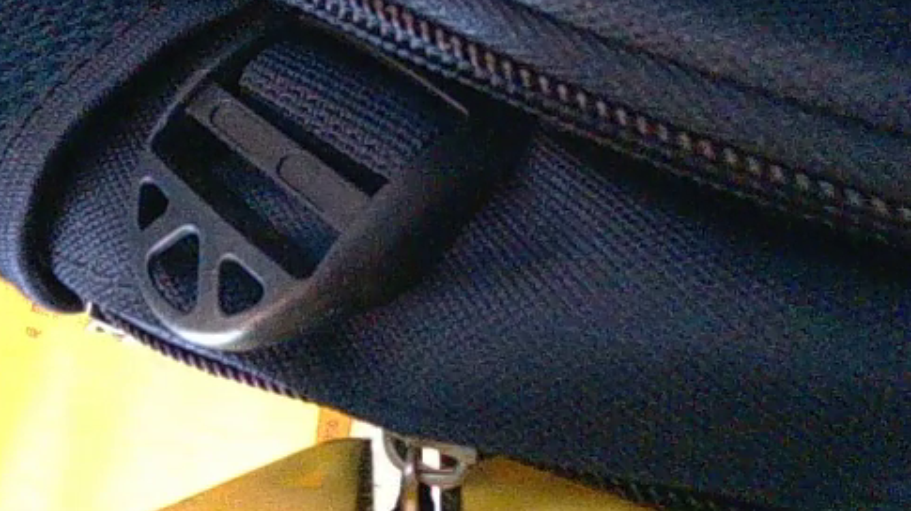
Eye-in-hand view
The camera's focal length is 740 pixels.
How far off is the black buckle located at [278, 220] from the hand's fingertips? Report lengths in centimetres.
4.0
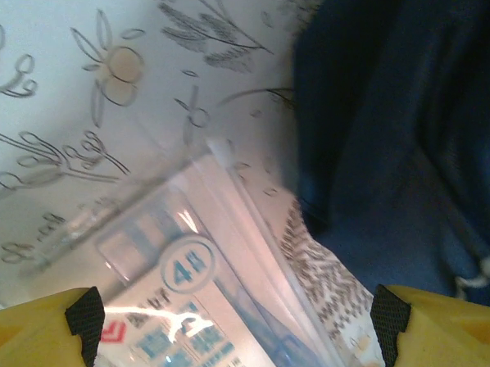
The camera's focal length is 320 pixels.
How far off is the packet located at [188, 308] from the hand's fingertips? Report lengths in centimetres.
4.6
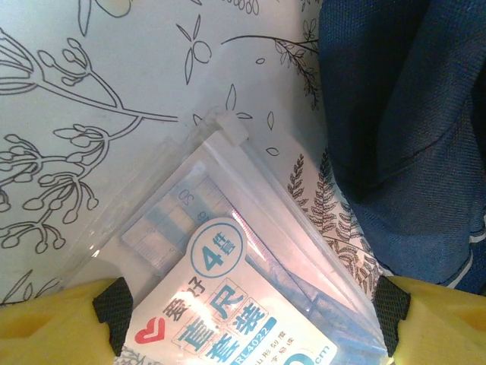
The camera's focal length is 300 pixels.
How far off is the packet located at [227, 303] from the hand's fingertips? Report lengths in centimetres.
3.3
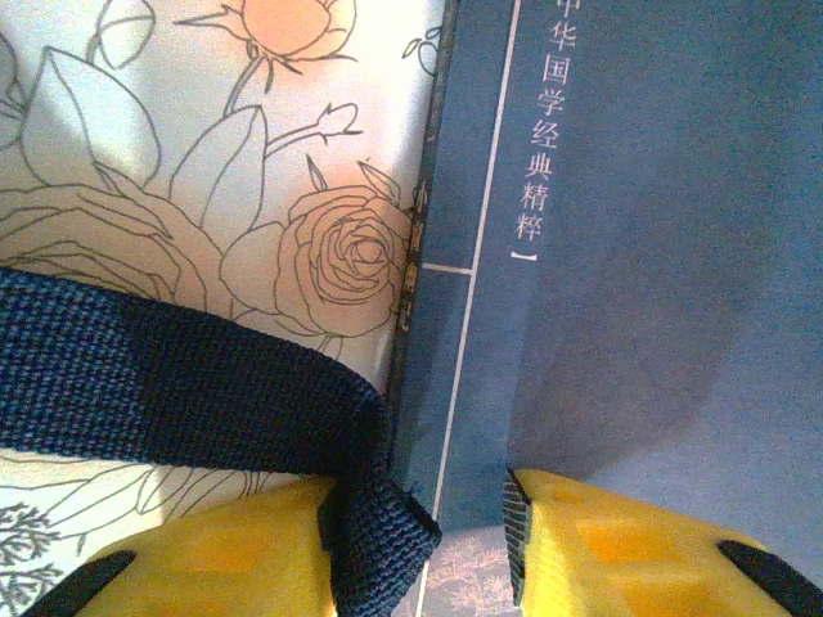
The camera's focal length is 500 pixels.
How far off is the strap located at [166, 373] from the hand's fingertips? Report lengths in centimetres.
5.1
